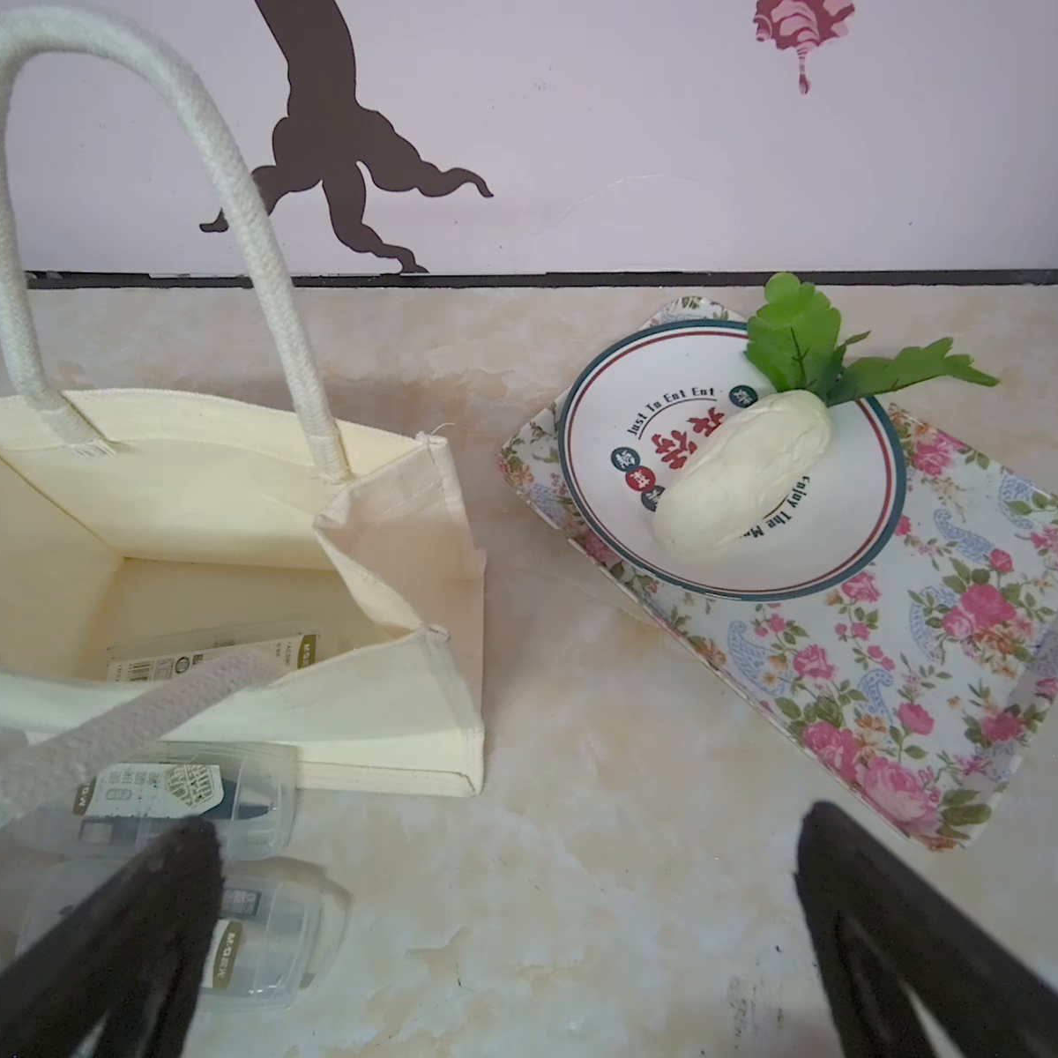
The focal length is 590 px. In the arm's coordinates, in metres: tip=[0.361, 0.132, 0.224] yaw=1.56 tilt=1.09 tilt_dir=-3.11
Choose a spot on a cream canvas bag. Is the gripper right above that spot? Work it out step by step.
Cream canvas bag: at (80, 523)
Going straight down, the gripper lands at: (548, 926)
Offset right in the image ≈ -0.237 m
Offset up in the image ≈ 0.159 m
Image right, in the arm's axes = (cos(yaw), sin(yaw)) = (cos(1.56), sin(1.56)) = (0.011, 1.000)
Image up, in the arm's axes = (-sin(yaw), cos(yaw)) = (-1.000, 0.011)
Move = offset right · image right + offset up · image up = -0.237 · (0.011, 1.000) + 0.159 · (-1.000, 0.011) = (-0.162, -0.235) m
Goal = tip + move = (0.361, 0.132) + (-0.162, -0.235) = (0.199, -0.103) m
Length of the move = √((-0.162)² + (-0.235)²) = 0.285 m
Lined up (within 0.02 m)? 0.285 ≥ 0.02, so no
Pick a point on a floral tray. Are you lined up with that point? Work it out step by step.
Floral tray: at (909, 670)
Going straight down, the gripper lands at: (548, 926)
Offset right in the image ≈ 0.193 m
Offset up in the image ≈ 0.105 m
Image right, in the arm's axes = (cos(yaw), sin(yaw)) = (cos(1.56), sin(1.56)) = (0.011, 1.000)
Image up, in the arm's axes = (-sin(yaw), cos(yaw)) = (-1.000, 0.011)
Move = offset right · image right + offset up · image up = 0.193 · (0.011, 1.000) + 0.105 · (-1.000, 0.011) = (-0.103, 0.194) m
Goal = tip + move = (0.361, 0.132) + (-0.103, 0.194) = (0.258, 0.326) m
Length of the move = √((-0.103)² + 0.194²) = 0.220 m
Lined up (within 0.02 m)? 0.220 ≥ 0.02, so no
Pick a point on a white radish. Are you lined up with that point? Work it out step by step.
White radish: at (768, 446)
Going straight down, the gripper lands at: (548, 926)
Offset right in the image ≈ 0.129 m
Offset up in the image ≈ 0.203 m
Image right, in the arm's axes = (cos(yaw), sin(yaw)) = (cos(1.56), sin(1.56)) = (0.011, 1.000)
Image up, in the arm's axes = (-sin(yaw), cos(yaw)) = (-1.000, 0.011)
Move = offset right · image right + offset up · image up = 0.129 · (0.011, 1.000) + 0.203 · (-1.000, 0.011) = (-0.202, 0.131) m
Goal = tip + move = (0.361, 0.132) + (-0.202, 0.131) = (0.159, 0.263) m
Length of the move = √((-0.202)² + 0.131²) = 0.241 m
Lined up (within 0.02 m)? 0.241 ≥ 0.02, so no
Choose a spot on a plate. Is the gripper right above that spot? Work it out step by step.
Plate: at (674, 380)
Going straight down, the gripper lands at: (548, 926)
Offset right in the image ≈ 0.096 m
Offset up in the image ≈ 0.291 m
Image right, in the arm's axes = (cos(yaw), sin(yaw)) = (cos(1.56), sin(1.56)) = (0.011, 1.000)
Image up, in the arm's axes = (-sin(yaw), cos(yaw)) = (-1.000, 0.011)
Move = offset right · image right + offset up · image up = 0.096 · (0.011, 1.000) + 0.291 · (-1.000, 0.011) = (-0.290, 0.099) m
Goal = tip + move = (0.361, 0.132) + (-0.290, 0.099) = (0.071, 0.231) m
Length of the move = √((-0.290)² + 0.099²) = 0.306 m
Lined up (within 0.02 m)? 0.306 ≥ 0.02, so no
